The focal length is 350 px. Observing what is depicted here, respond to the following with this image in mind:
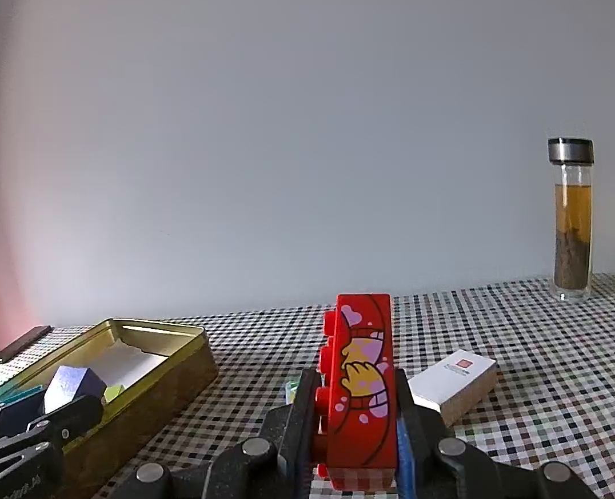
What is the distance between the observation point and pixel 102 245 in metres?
0.575

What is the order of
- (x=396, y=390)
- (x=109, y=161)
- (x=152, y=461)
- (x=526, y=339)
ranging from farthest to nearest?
(x=109, y=161), (x=526, y=339), (x=152, y=461), (x=396, y=390)

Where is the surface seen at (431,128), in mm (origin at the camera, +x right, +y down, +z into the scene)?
(166, -171, 445)

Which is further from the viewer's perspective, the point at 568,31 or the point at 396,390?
the point at 568,31

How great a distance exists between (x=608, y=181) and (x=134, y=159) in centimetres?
77.9

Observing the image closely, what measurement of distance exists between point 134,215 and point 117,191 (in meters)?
0.058

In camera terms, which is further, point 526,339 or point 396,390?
point 526,339

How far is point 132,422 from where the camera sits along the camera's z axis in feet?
0.776

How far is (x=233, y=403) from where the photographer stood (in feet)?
0.972

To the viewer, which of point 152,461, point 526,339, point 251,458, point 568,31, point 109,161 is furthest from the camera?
point 109,161

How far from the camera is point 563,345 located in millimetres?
277

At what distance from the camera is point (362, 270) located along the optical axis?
502 mm

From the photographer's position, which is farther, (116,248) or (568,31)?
(116,248)

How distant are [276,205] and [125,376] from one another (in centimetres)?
30.8

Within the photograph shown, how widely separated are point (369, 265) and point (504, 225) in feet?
0.691

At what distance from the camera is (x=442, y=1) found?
399 millimetres

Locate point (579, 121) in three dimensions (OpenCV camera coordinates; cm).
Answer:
(40.9, -21.5, 39.7)

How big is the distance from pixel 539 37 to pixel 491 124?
185mm

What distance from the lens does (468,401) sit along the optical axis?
0.225 m

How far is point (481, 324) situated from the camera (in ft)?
1.186

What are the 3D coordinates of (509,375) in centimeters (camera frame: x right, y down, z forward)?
(17.6, 10.9, 25.7)

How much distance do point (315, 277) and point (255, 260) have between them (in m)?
0.094

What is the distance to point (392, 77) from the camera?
43.9 cm
